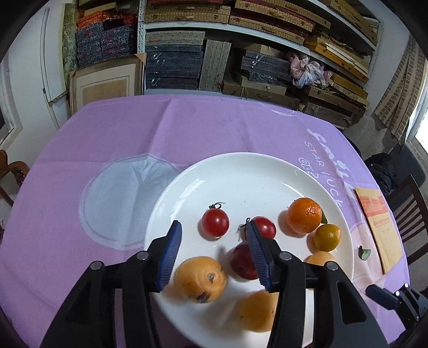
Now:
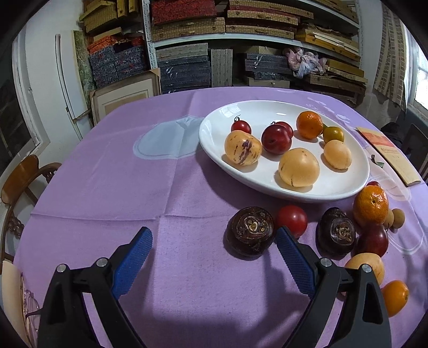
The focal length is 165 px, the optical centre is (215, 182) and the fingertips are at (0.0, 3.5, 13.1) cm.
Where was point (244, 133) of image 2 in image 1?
[204, 268]
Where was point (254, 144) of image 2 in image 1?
[213, 289]
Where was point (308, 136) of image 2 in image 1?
[297, 231]
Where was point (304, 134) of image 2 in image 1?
[293, 228]
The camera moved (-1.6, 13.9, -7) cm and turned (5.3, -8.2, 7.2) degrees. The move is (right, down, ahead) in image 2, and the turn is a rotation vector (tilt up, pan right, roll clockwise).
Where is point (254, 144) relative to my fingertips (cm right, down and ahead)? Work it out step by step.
Match in image 1: (213, 289)
Lens distortion: too large to triangulate
Estimated depth: about 17.1 cm
Right of the camera: about 4.2 cm
Down from the camera: about -4.1 cm
From the fingertips = (right, down, depth) - fingertips = (4.2, -4.1, 17.1) - (0.0, 3.5, 13.1) = (4.2, -7.6, 4.0) cm
Between the fingers? no
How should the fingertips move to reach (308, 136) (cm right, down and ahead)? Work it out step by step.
Match in image 1: (297, 231)
Lens distortion: too large to triangulate
Estimated depth: about 23.2 cm
Right of the camera: about 15.3 cm
Down from the camera: about -7.5 cm
From the fingertips = (right, down, depth) - fingertips = (15.3, -7.5, 23.2) - (0.0, 3.5, 13.1) = (15.3, -11.0, 10.1) cm
Between the fingers? no
